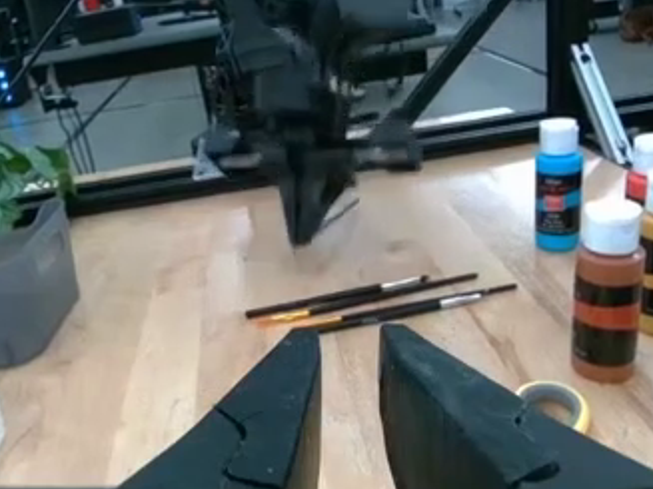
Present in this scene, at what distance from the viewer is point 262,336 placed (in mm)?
456

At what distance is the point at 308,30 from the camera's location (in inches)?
20.13

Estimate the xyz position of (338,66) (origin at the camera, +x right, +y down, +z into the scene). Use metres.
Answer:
(0.009, -0.139, 0.504)

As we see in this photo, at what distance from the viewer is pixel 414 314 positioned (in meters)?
0.457

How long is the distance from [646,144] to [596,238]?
0.396 feet

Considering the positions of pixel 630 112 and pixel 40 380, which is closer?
pixel 40 380

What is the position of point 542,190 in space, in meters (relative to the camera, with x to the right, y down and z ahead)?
(0.164, -0.042, 0.506)

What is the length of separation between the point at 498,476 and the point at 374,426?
1.004ft

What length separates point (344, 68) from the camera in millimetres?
508

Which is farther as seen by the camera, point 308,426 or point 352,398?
point 352,398

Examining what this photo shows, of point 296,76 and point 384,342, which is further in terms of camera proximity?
point 296,76

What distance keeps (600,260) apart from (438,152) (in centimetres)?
43.1

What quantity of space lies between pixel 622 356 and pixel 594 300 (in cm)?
3.6

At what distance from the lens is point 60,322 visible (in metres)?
0.502

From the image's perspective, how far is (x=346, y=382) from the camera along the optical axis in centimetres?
39.7

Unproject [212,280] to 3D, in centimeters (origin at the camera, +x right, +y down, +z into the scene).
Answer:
(-9.8, 3.1, 54.8)

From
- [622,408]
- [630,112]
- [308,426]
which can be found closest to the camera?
[308,426]

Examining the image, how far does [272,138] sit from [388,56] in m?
0.705

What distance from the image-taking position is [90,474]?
347 millimetres

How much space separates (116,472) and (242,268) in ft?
0.793

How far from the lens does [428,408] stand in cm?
8.0

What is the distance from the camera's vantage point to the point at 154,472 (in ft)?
0.199

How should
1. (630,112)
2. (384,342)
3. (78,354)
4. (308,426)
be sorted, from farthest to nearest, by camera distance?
(630,112) > (78,354) > (384,342) > (308,426)
